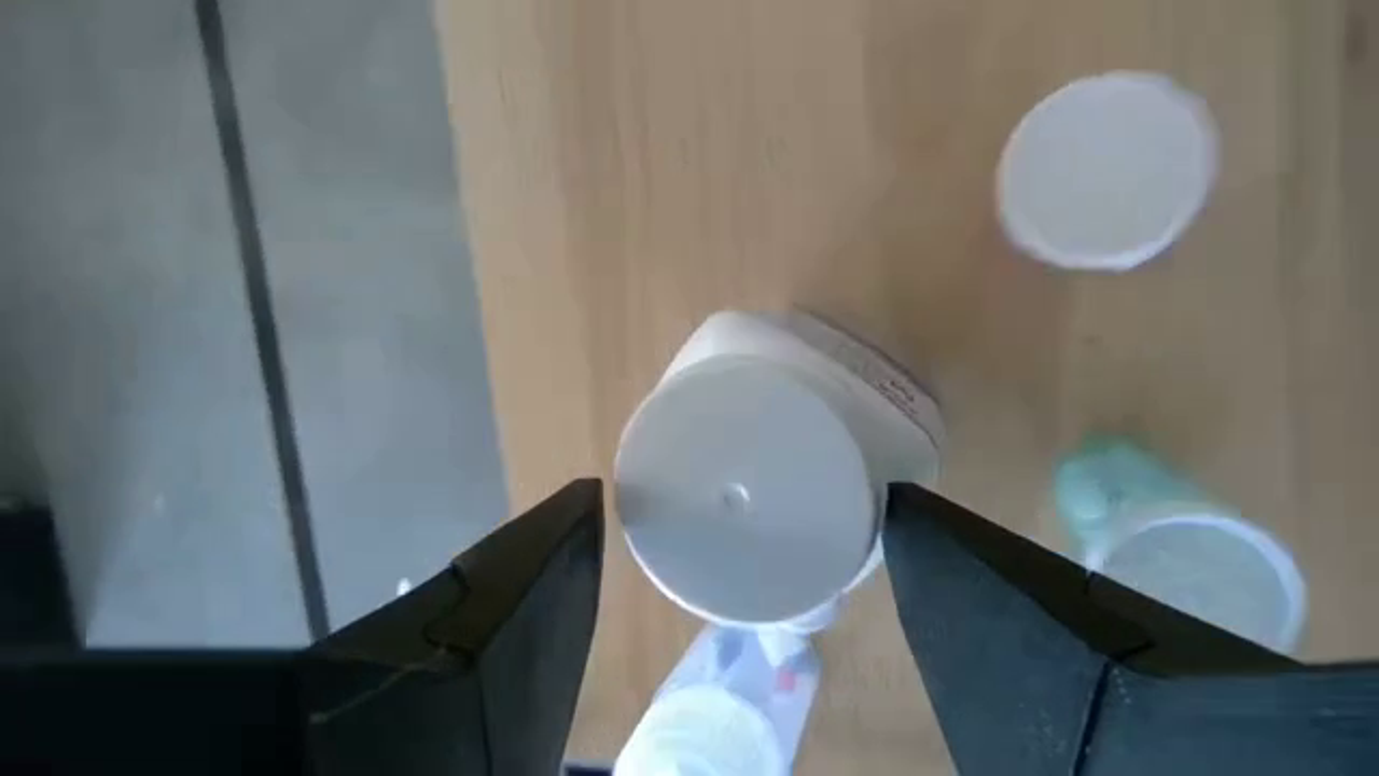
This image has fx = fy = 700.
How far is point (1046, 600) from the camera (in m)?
0.069
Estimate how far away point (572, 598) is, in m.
0.085
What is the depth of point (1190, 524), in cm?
9.9
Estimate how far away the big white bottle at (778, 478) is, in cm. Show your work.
True span ≈ 3.9 cm
Opposite edges: (651, 393), (879, 545)
Apparent span = √((879 − 651)² + (545 − 393)²) = 274 px
Distance from the camera = focal length × true span ÷ apparent span = 700 × 3.9 ÷ 274 = 10.0 cm
